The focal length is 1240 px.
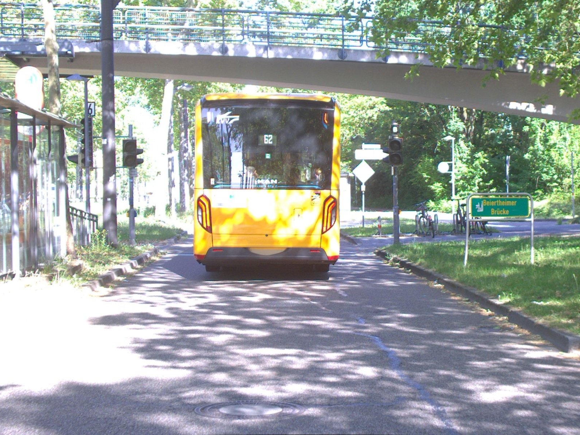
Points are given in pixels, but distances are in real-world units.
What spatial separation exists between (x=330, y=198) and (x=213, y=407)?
39.8ft

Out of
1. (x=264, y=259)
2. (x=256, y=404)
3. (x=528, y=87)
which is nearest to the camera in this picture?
(x=256, y=404)

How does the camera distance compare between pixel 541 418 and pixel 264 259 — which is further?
pixel 264 259

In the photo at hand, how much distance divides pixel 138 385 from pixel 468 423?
2871mm

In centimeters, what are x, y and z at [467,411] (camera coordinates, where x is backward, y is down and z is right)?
(-865, 135, 123)

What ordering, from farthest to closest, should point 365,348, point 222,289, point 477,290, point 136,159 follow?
point 136,159 → point 222,289 → point 477,290 → point 365,348

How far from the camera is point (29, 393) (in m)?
9.37

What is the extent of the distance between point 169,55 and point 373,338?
2363cm

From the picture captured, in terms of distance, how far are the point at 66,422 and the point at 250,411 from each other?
128 cm

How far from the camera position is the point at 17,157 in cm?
1862

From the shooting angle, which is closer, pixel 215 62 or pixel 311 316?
pixel 311 316

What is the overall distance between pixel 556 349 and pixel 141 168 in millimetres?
23183

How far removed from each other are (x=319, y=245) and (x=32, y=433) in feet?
43.2

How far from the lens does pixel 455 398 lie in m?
9.30

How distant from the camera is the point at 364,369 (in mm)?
10789

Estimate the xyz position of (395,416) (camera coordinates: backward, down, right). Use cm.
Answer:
(-849, 135, 72)

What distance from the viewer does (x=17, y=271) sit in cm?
1640

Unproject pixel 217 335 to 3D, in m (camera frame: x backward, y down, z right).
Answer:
(-13.20, 1.24, -0.77)

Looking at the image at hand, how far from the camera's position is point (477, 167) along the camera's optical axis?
74740 mm

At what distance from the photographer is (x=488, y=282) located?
715 inches

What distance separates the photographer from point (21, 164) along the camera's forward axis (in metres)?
16.8

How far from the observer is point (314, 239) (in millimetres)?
20843

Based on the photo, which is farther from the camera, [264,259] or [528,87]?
[528,87]
